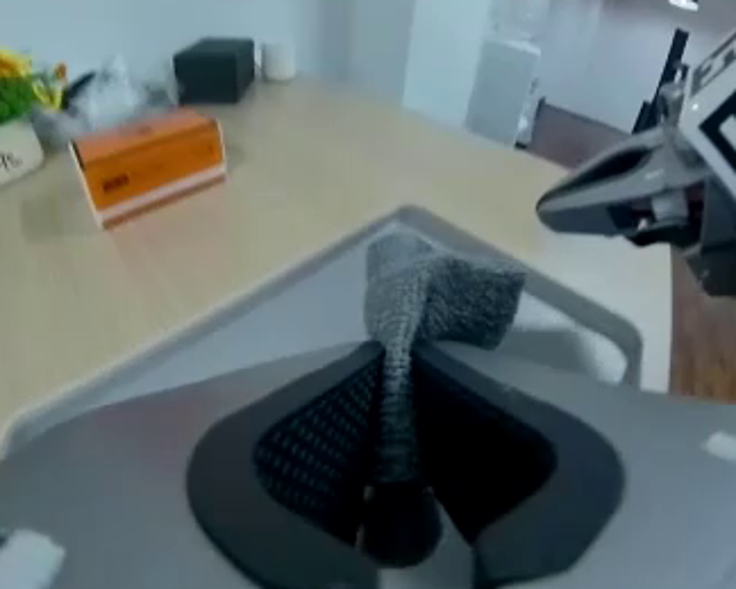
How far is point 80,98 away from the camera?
41.7cm

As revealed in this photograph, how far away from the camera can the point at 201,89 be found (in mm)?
541

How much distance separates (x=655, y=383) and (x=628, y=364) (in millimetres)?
36

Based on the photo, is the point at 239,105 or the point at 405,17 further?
the point at 405,17

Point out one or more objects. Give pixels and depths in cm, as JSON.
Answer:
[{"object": "cloth", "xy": [441, 287], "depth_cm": 12.0}]

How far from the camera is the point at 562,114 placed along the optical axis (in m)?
3.13

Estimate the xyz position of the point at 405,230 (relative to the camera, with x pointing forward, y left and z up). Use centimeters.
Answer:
(33.9, -3.8, 6.3)

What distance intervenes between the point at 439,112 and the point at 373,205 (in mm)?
1025

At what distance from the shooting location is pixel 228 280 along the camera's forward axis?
300mm

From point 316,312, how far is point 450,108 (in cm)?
128.2

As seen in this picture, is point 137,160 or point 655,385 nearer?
point 655,385

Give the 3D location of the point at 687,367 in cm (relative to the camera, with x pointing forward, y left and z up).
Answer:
(116.3, -131.0, -41.2)

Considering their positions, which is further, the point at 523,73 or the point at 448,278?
the point at 523,73

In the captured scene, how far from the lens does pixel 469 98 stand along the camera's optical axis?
1.29 m

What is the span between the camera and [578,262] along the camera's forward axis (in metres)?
0.34

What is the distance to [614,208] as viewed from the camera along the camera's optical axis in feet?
0.58

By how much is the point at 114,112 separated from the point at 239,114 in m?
0.23

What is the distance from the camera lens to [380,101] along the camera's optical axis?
0.65 metres
